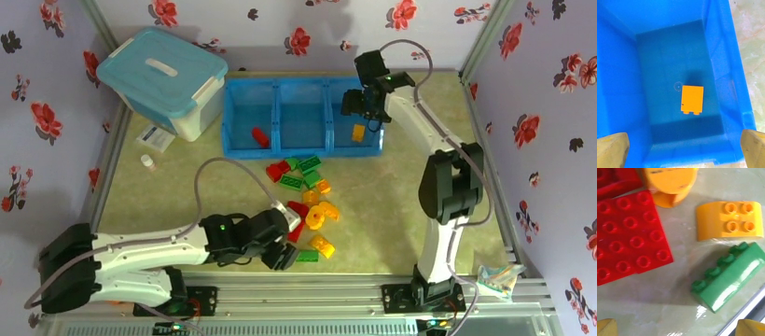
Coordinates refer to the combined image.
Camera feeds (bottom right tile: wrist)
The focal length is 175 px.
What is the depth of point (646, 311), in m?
0.15
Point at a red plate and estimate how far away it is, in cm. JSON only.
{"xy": [621, 237], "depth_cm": 13.5}
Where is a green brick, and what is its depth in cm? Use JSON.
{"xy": [730, 277], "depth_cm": 13.6}
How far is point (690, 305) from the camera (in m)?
0.16
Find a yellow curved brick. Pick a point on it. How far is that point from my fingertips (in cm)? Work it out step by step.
Where the fingertips would meet: at (676, 316), depth ~ 9.5 cm
Yellow curved brick: at (730, 221), depth ~ 14.9 cm
Forward = object depth - fingertip depth = 14.9 - 9.5 = 5.4 cm
Right of the fingertips ~ 4.7 cm
Down from the fingertips ~ -6.5 cm
Straight-line distance = sqrt(forward**2 + right**2 + down**2) = sqrt(5.4**2 + 4.7**2 + (-6.5)**2) = 9.7 cm
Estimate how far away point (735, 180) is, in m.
0.17
